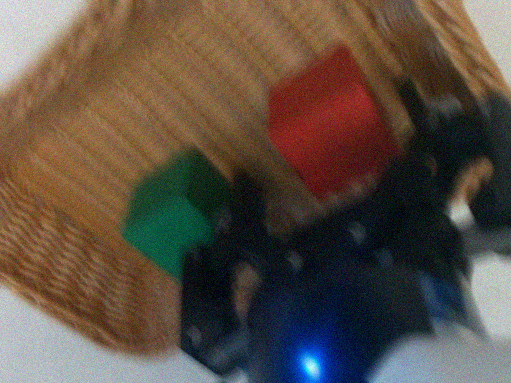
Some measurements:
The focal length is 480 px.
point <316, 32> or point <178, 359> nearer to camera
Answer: Point <316, 32>
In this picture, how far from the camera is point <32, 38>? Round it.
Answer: Approx. 0.27 meters
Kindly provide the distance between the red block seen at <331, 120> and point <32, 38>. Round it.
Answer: Approx. 0.17 meters
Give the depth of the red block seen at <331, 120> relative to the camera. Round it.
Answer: Approx. 0.23 meters
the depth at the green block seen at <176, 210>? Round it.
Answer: Approx. 0.27 meters
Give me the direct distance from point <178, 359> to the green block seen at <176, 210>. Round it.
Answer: Approx. 0.25 meters
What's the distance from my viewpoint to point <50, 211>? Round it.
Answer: Approx. 0.34 meters
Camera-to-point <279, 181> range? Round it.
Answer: Approx. 0.32 meters
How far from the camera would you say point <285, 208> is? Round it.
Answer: Approx. 0.33 meters
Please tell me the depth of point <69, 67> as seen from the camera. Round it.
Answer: Approx. 0.23 meters
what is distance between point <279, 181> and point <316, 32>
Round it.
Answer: Approx. 0.10 meters
